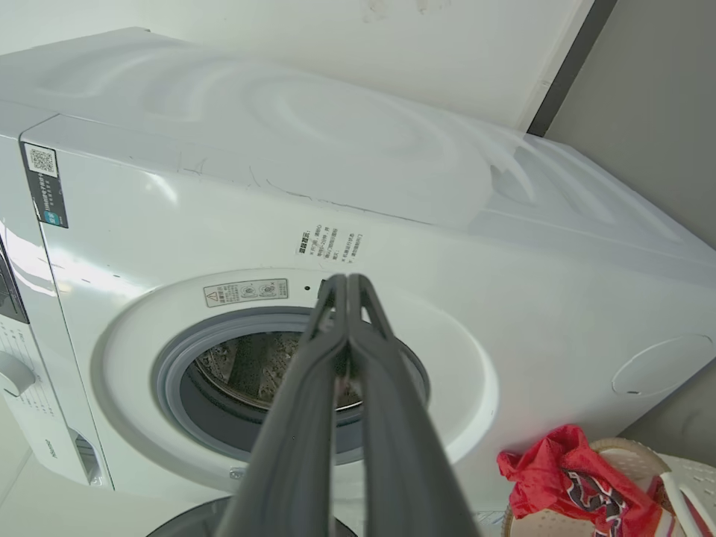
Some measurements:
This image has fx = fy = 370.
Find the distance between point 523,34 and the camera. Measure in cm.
75.0 centimetres
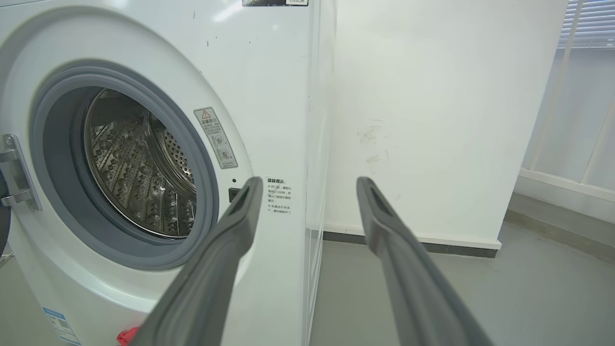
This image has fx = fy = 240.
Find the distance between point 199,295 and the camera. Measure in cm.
6.2 centimetres
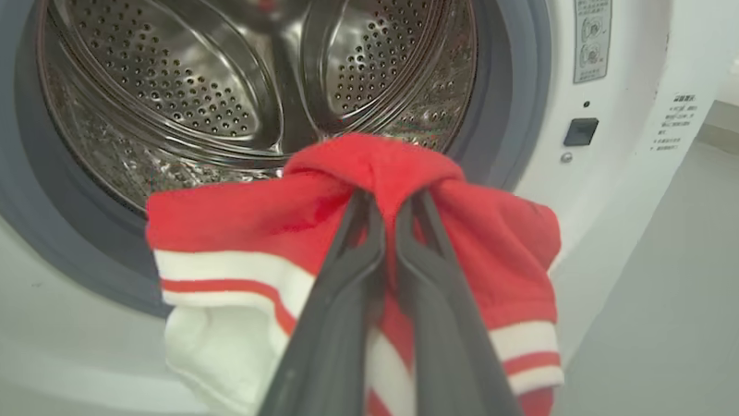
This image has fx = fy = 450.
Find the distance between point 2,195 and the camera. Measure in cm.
26.2 centimetres
